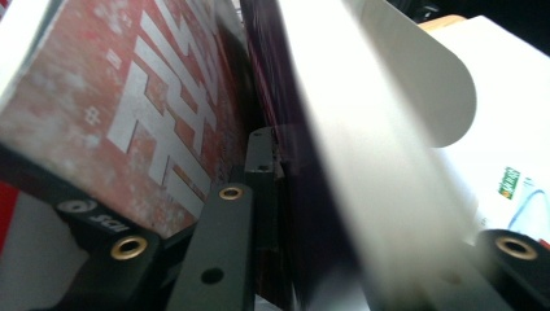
Query: Estimate the distance from the camera to point x=445, y=138. [millimeters] Digits only.
Result: 210
Query: Work out whether point x=542, y=152 or point x=546, y=64 is the more distant one.
Result: point x=546, y=64
Query: What is the range offset of point x=526, y=110 behind point x=389, y=71 (millimeters)? Digits only.
Result: 165
